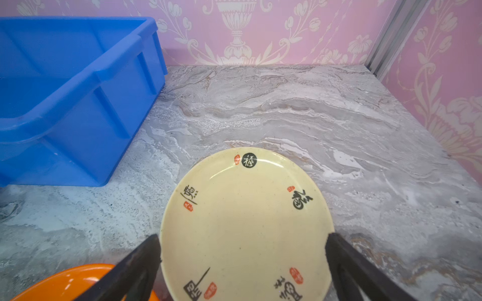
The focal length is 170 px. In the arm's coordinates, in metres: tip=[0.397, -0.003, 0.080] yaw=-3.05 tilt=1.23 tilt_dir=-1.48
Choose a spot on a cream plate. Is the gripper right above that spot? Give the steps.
Cream plate: at (246, 227)
Where the gripper would land: (242, 269)
Error right in the image: about 0.004 m
Error up in the image: about 0.033 m
Image right, in the arm's axes = (cos(yaw), sin(yaw)) = (cos(-3.05), sin(-3.05)) = (-0.996, -0.091)
Image up, in the arm's axes = (-sin(yaw), cos(yaw)) = (0.091, -0.996)
Move = error right * image right + error up * image up = 0.004 * (-0.996, -0.091) + 0.033 * (0.091, -0.996) = (-0.001, -0.033) m
Target = tip + move = (0.397, -0.003) + (-0.001, -0.033) = (0.396, -0.036) m
Distance to move = sqrt((-0.001)^2 + (-0.033)^2) = 0.033 m
Lined up (within 0.02 m)? 0.033 >= 0.02, so no
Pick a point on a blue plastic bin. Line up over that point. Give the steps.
Blue plastic bin: at (101, 69)
Where the gripper would land: (242, 269)
Error right in the image: about -0.133 m
Error up in the image: about 0.130 m
Image right, in the arm's axes = (cos(yaw), sin(yaw)) = (cos(-3.05), sin(-3.05)) = (-0.996, -0.091)
Image up, in the arm's axes = (-sin(yaw), cos(yaw)) = (0.091, -0.996)
Move = error right * image right + error up * image up = -0.133 * (-0.996, -0.091) + 0.130 * (0.091, -0.996) = (0.144, -0.117) m
Target = tip + move = (0.397, -0.003) + (0.144, -0.117) = (0.541, -0.120) m
Distance to move = sqrt(0.144^2 + (-0.117)^2) = 0.186 m
Lined up before moving (within 0.02 m)? 0.186 >= 0.02, so no
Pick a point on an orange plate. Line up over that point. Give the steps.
Orange plate: at (64, 285)
Where the gripper would land: (242, 269)
Error right in the image: about -0.138 m
Error up in the image: about -0.011 m
Image right, in the arm's axes = (cos(yaw), sin(yaw)) = (cos(-3.05), sin(-3.05)) = (-0.996, -0.091)
Image up, in the arm's axes = (-sin(yaw), cos(yaw)) = (0.091, -0.996)
Move = error right * image right + error up * image up = -0.138 * (-0.996, -0.091) + (-0.011) * (0.091, -0.996) = (0.136, 0.024) m
Target = tip + move = (0.397, -0.003) + (0.136, 0.024) = (0.533, 0.021) m
Distance to move = sqrt(0.136^2 + 0.024^2) = 0.138 m
Lined up before moving (within 0.02 m)? 0.138 >= 0.02, so no
